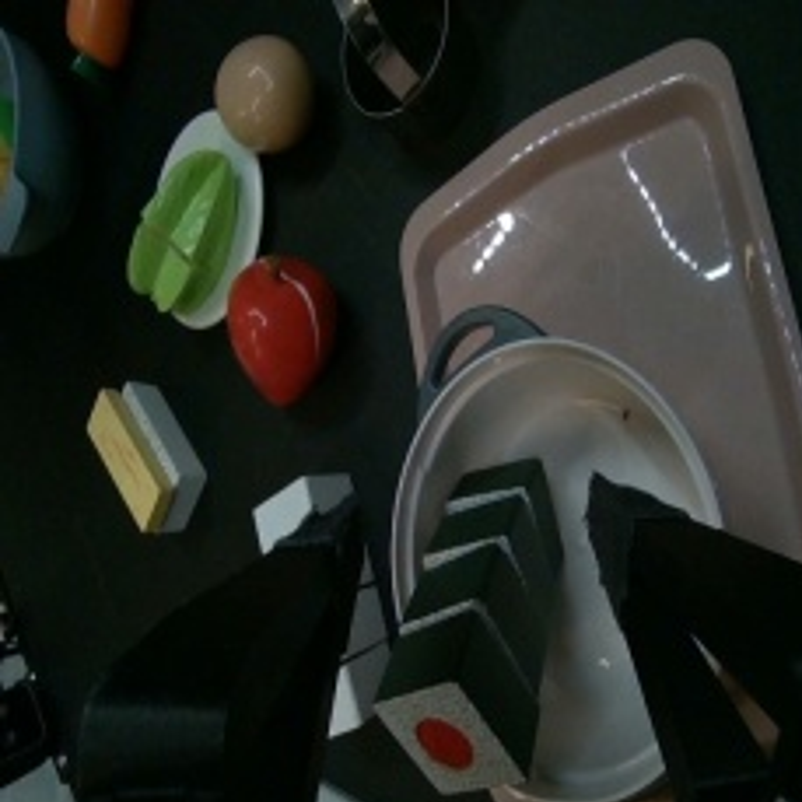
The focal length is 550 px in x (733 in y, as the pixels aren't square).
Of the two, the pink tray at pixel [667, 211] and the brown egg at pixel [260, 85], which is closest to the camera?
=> The pink tray.
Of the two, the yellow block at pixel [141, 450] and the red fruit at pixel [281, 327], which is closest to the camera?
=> The red fruit.
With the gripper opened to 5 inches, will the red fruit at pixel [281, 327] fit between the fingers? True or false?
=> True.
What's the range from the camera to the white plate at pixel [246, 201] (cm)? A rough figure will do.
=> Approx. 33 centimetres.
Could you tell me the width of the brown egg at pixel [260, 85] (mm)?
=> Approx. 53 millimetres.
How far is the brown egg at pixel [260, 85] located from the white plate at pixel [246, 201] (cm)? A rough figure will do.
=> Approx. 6 centimetres.
